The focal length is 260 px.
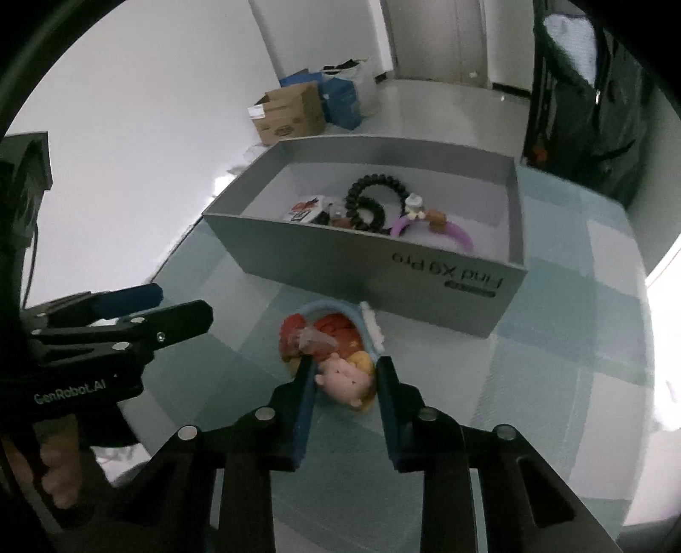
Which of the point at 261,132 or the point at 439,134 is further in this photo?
the point at 439,134

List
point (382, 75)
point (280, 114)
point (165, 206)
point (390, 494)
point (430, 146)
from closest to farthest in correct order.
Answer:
point (390, 494) → point (430, 146) → point (165, 206) → point (280, 114) → point (382, 75)

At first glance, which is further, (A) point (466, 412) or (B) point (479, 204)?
(B) point (479, 204)

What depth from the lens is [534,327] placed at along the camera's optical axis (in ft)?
0.42

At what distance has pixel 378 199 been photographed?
0.20 m

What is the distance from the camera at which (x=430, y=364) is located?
0.13 m

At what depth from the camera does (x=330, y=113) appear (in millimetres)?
1007

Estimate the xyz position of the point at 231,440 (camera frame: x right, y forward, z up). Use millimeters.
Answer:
(-33, 62, -42)

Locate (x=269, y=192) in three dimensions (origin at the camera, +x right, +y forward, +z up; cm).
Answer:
(-6.4, 19.7, 8.5)

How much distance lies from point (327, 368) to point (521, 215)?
0.11 metres

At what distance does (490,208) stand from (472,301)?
9.2 cm

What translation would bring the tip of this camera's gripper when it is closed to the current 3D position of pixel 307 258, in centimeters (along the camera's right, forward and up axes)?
(-2.3, 1.0, 5.6)

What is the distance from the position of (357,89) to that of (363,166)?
1.35 meters

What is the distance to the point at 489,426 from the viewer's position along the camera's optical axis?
10.7cm

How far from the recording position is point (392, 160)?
16.8cm

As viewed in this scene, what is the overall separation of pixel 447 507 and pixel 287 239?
0.13 metres

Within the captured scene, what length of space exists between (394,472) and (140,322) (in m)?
0.14

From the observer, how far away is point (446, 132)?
1.05 meters

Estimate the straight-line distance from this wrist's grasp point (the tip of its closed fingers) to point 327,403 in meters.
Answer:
0.03

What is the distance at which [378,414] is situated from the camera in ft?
0.41

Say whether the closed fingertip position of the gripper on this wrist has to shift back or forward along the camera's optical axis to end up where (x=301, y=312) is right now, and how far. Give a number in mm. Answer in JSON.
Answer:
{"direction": "forward", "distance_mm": 21}

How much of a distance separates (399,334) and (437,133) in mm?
1280

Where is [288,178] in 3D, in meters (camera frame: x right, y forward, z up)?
(-0.052, 0.211, 0.102)

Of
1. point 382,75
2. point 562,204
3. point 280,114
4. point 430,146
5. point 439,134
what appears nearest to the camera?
point 430,146

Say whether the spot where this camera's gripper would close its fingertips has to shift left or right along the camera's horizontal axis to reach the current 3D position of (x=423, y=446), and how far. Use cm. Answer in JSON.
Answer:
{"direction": "right", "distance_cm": 2.0}

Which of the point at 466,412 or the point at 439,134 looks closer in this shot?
the point at 466,412

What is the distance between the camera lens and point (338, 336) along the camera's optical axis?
138 mm
